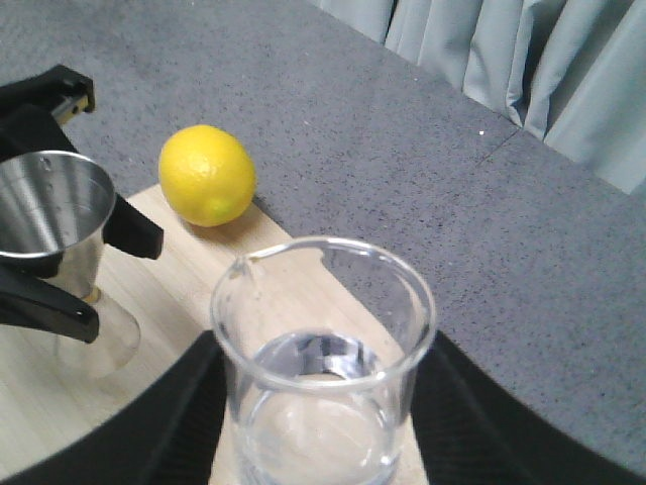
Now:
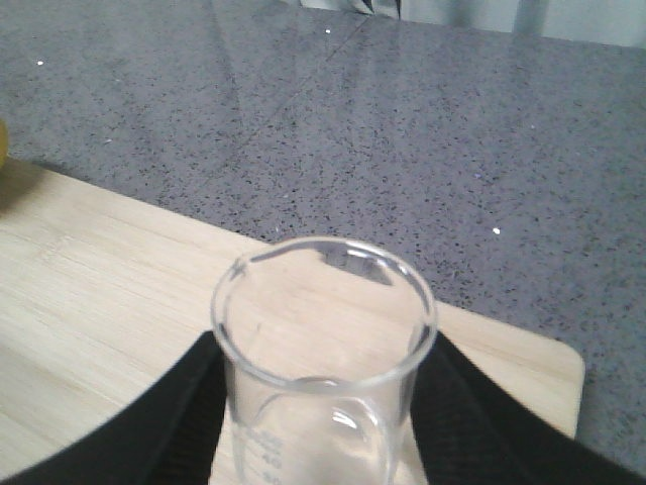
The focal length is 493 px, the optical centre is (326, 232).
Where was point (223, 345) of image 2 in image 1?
on the gripper
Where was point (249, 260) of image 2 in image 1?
moved
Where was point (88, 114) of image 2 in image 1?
[283, 152]
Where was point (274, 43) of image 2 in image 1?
[434, 130]
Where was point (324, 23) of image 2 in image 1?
[479, 122]
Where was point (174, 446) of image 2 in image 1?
on the gripper
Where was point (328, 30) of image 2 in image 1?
[481, 132]
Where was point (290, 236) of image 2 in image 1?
hidden
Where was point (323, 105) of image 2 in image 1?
[465, 215]
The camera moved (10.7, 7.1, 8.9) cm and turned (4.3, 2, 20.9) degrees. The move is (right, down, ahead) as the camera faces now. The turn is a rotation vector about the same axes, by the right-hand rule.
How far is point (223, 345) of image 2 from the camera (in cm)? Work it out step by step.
Same point in image 1: it moves with the camera, so can't triangulate
Estimated depth ≈ 10.3 cm
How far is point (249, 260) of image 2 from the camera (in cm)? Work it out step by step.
Same point in image 1: it moved, so can't triangulate
Estimated depth ≈ 12.1 cm
